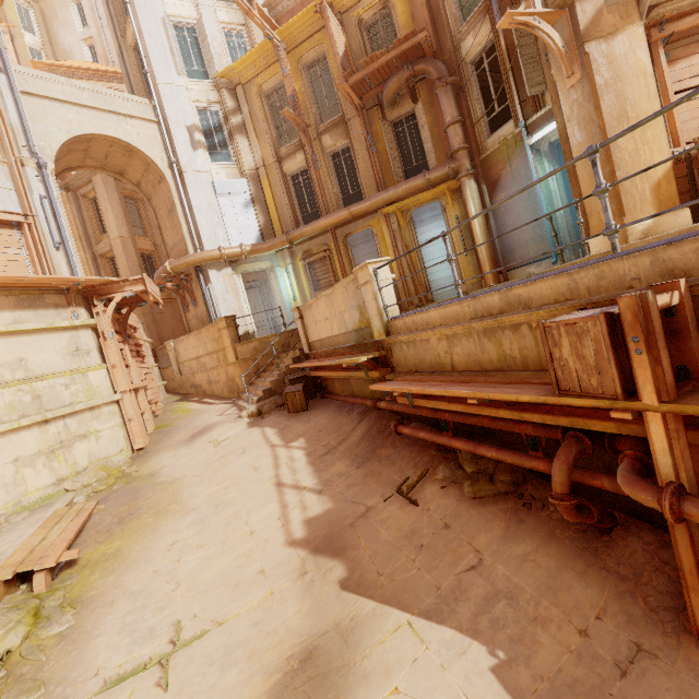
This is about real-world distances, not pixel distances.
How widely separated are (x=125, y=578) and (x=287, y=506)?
248 centimetres

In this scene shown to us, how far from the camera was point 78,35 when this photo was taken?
31.8 metres

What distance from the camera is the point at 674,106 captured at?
2.54 meters

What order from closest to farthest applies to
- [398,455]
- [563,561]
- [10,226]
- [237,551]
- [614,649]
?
[614,649] < [563,561] < [237,551] < [398,455] < [10,226]

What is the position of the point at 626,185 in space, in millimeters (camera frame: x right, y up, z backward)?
(4905, 2912, -6191)

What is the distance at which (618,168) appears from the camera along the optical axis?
618 centimetres

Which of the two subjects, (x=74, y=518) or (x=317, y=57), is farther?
(x=317, y=57)

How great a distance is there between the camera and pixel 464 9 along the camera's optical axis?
471 inches

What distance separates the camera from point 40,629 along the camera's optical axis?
4.33m

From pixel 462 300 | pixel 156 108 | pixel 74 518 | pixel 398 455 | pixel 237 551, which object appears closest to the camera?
pixel 462 300

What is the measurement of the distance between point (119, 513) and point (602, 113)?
11545 millimetres

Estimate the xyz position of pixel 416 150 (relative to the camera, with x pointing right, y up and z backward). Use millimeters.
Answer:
(2757, 8180, -14344)

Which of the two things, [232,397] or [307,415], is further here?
[232,397]

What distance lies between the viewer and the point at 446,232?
4879mm

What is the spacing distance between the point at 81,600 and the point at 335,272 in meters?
13.6

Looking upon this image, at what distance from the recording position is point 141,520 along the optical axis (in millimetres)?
6426

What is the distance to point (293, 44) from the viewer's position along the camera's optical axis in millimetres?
15023

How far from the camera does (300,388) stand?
980cm

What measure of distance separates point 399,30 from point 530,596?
18049mm

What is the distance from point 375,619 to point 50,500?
8.41 m

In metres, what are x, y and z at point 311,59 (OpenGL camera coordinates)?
(-1.64, 12.63, -15.22)

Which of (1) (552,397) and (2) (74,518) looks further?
(2) (74,518)

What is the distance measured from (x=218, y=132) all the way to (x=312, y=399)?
46.1ft
